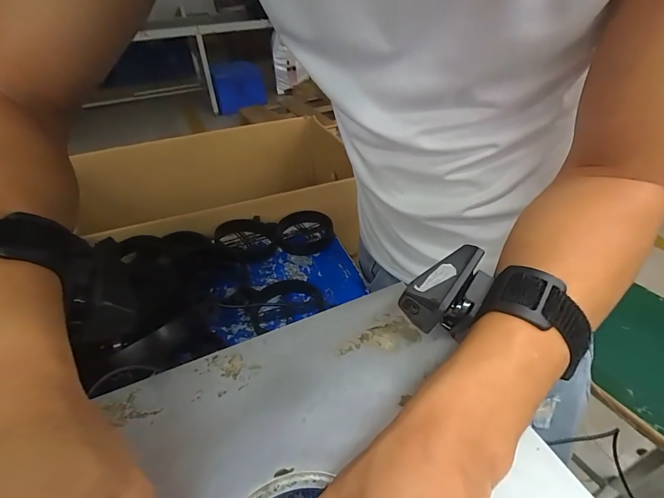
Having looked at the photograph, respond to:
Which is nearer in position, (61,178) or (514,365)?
(514,365)

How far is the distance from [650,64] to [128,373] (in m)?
0.446

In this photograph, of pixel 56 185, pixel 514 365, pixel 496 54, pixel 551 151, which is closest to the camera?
pixel 514 365

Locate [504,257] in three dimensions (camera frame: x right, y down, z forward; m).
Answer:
(0.124, 0.006, 0.248)

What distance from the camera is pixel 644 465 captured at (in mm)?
460

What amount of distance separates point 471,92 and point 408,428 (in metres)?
0.227

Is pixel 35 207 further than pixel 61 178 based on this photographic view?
No

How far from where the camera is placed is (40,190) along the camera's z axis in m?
0.226

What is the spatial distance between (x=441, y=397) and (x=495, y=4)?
21.1cm

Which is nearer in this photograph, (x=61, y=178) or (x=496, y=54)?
(x=496, y=54)

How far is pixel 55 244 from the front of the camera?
8.21 inches

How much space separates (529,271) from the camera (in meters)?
0.199

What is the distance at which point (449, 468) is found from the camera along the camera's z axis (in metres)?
0.145

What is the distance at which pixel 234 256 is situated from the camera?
58.0 centimetres

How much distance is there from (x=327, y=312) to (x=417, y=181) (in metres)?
0.157

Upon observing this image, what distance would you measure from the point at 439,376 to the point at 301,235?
1.539 feet

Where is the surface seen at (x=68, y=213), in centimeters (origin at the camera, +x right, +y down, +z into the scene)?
(-19.0, -2.6, 25.1)

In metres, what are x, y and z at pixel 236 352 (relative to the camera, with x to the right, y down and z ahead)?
(-0.070, 0.077, 0.258)

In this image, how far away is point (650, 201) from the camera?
0.696 feet

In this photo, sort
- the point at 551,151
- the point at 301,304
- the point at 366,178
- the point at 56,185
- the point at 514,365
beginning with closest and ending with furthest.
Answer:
the point at 514,365, the point at 56,185, the point at 551,151, the point at 366,178, the point at 301,304

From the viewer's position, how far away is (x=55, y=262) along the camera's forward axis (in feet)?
0.675

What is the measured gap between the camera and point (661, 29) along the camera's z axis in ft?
0.572

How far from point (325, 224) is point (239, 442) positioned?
1.533 ft
